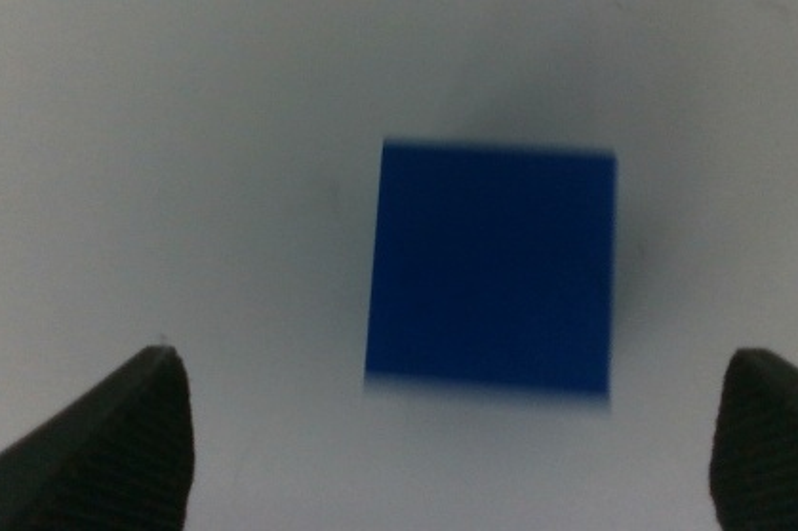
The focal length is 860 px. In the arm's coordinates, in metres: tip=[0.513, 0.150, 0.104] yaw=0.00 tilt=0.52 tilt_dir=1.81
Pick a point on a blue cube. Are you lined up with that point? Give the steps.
Blue cube: pixel (490, 292)
Where the gripper would land: (477, 383)
Gap right in the image: about 0.003 m
Gap up in the image: about 0.019 m
Image right, in the arm's axes = (cos(yaw), sin(yaw)) = (cos(0.00), sin(0.00)) = (1.000, 0.000)
Image up, in the arm's axes = (-sin(yaw), cos(yaw)) = (0.000, 1.000)
Move = gap right * image right + gap up * image up = 0.003 * (1.000, 0.000) + 0.019 * (0.000, 1.000) = (0.003, 0.019) m
New position = tip + move = (0.513, 0.150) + (0.003, 0.019) = (0.516, 0.169) m
Length of the move = sqrt(0.003^2 + 0.019^2) = 0.019 m
Lined up (within 0.02 m)? 0.019 < 0.02, so yes
